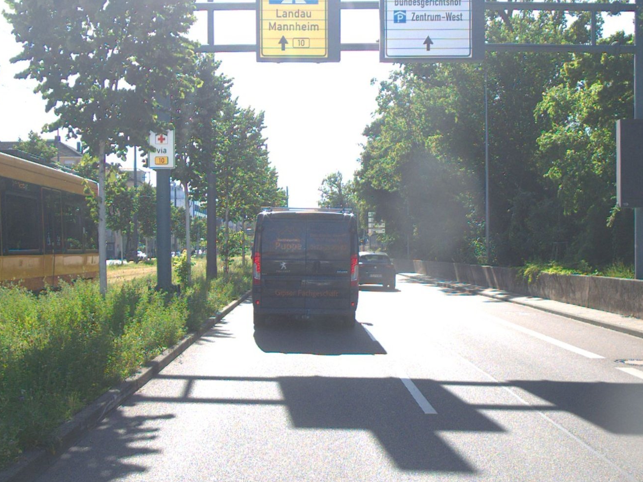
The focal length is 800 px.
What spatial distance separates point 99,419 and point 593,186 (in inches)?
874

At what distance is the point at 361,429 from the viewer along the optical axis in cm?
679

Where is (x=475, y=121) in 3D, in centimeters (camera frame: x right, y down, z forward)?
(698, -516, 3623)

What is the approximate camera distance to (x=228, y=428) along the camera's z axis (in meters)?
6.73

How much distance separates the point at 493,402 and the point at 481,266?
25306 millimetres

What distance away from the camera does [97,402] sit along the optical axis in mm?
7122

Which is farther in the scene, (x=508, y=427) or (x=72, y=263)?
(x=72, y=263)

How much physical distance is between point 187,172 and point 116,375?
49.8 feet

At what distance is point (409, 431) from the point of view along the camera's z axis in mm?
6620

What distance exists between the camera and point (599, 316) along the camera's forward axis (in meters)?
17.1

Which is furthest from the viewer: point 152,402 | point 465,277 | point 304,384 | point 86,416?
point 465,277

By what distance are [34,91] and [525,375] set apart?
897 centimetres

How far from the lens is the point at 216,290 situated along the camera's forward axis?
21.4m

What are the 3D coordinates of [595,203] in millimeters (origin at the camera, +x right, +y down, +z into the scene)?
(8594, -1119, 25090)

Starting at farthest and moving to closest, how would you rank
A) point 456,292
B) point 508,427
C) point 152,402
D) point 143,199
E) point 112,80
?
point 143,199 > point 456,292 > point 112,80 > point 152,402 > point 508,427

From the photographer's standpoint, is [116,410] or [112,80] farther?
[112,80]

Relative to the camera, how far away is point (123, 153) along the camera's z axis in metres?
13.5

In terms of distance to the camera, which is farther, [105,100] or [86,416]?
[105,100]

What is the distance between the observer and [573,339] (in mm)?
13679

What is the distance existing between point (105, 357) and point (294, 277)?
21.1 feet

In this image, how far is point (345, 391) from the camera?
8.59 m

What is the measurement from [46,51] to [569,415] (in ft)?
31.0

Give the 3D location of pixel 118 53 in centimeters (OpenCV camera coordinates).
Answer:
(-316, -279, 1241)
